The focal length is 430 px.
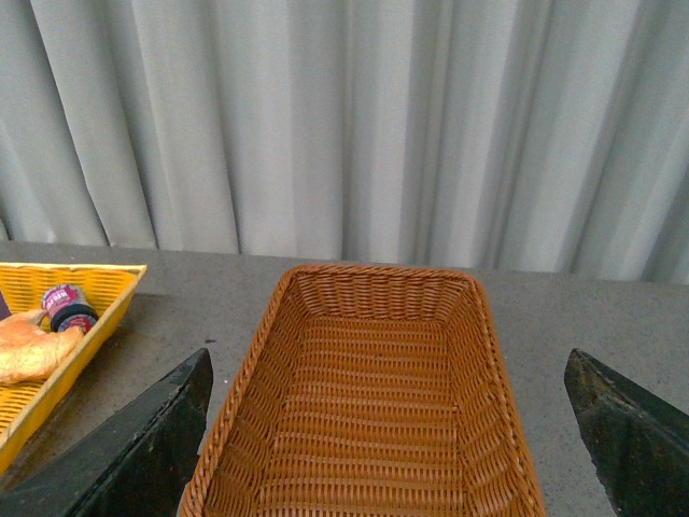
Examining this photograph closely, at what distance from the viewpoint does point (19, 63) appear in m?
0.559

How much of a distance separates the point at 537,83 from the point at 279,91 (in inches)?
13.84

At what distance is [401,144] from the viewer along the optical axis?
59.7 centimetres

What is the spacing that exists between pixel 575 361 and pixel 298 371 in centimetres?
39.4

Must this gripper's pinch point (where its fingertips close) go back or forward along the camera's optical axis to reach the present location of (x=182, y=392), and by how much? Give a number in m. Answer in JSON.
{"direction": "back", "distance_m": 0.019}

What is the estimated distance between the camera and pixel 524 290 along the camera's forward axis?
62.8 centimetres

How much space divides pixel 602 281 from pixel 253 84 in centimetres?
58.9

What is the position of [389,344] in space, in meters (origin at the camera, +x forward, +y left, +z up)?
(0.497, -0.051, -0.093)

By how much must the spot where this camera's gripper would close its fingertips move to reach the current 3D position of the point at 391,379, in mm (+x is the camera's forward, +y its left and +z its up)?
(351, -41, -99)

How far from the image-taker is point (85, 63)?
54.9 centimetres

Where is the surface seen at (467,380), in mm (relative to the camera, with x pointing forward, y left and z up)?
(422, -121, -115)

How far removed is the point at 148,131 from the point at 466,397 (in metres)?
0.555

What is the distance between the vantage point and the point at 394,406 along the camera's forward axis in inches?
16.53

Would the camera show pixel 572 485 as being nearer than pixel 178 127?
Yes

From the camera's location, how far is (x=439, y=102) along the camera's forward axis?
59.5cm

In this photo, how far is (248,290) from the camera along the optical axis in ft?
2.030

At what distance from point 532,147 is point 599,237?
0.189m

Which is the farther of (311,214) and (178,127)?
(311,214)

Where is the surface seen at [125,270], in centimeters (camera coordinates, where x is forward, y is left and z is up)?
(54.8, 28.2, -0.9)

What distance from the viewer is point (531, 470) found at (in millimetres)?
301

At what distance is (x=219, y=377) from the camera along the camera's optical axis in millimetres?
471

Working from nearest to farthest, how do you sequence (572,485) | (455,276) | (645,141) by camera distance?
(572,485)
(455,276)
(645,141)

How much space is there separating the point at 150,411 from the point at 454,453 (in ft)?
1.178

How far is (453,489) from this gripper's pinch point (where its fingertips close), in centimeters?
30.6

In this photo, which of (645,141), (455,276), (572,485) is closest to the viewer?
(572,485)

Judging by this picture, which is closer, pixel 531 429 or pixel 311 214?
pixel 531 429

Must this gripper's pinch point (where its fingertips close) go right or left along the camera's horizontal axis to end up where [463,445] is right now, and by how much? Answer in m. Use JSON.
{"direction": "right", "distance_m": 0.097}
